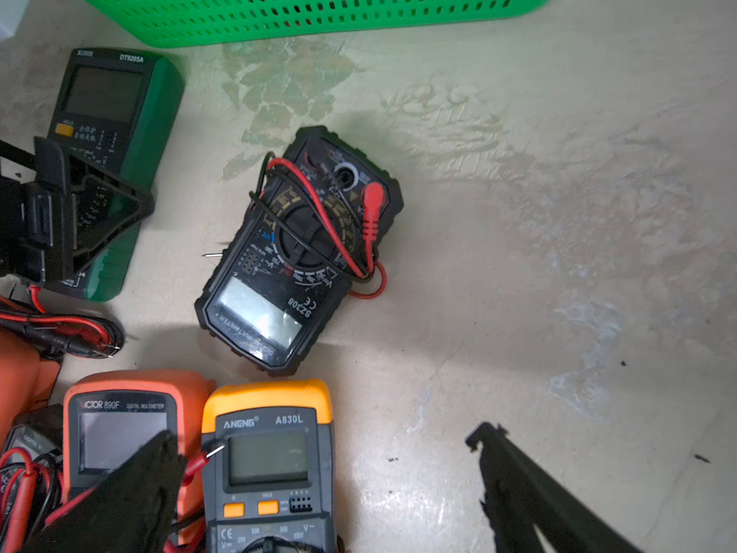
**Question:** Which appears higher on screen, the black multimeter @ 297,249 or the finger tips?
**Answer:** the black multimeter @ 297,249

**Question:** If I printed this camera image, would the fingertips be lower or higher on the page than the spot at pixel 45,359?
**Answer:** lower

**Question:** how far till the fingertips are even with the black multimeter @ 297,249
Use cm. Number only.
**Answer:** 8.6

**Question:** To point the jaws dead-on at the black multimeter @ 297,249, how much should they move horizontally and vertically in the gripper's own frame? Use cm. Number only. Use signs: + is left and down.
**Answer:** [1.7, -2.7]

